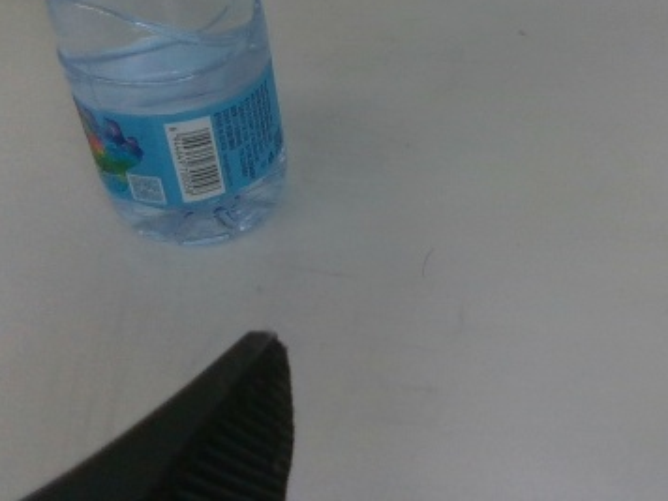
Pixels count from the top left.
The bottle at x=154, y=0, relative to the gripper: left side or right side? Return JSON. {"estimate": "left"}
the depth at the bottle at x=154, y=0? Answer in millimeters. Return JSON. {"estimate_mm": 240}
